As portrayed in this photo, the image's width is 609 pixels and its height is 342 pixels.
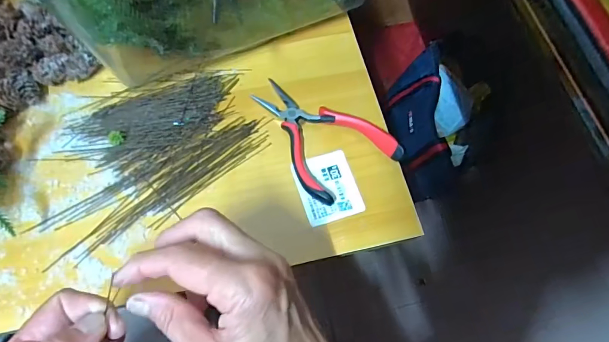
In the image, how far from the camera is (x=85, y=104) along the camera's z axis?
360mm

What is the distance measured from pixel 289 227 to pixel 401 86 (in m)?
0.517

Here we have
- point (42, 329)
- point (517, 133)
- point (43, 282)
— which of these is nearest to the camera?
point (42, 329)

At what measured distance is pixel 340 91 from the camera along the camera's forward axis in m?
0.382

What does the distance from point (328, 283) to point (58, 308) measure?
2.073 feet

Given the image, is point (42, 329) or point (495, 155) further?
point (495, 155)

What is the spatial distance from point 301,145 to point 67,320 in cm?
20.9

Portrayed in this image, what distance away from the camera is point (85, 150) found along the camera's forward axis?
1.125ft

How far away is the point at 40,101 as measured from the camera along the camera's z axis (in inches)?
14.06

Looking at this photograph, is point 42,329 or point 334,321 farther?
point 334,321

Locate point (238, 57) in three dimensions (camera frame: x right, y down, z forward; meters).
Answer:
(-0.065, -0.111, 0.387)

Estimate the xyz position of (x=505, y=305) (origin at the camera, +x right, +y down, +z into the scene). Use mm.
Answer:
(383, 258, 754)

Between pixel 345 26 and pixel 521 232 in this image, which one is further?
pixel 521 232

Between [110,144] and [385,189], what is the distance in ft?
0.797

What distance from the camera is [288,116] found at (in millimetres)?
356

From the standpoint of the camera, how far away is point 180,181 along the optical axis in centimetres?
33.6

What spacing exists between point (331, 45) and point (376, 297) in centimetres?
56.2

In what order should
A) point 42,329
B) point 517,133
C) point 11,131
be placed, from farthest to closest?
point 517,133 > point 11,131 > point 42,329

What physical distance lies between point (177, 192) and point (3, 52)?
0.197 meters

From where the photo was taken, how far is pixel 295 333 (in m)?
0.201

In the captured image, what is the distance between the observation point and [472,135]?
790 mm

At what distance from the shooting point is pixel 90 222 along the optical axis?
1.050ft

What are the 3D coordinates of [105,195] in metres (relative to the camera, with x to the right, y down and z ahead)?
(-0.166, 0.021, 0.329)
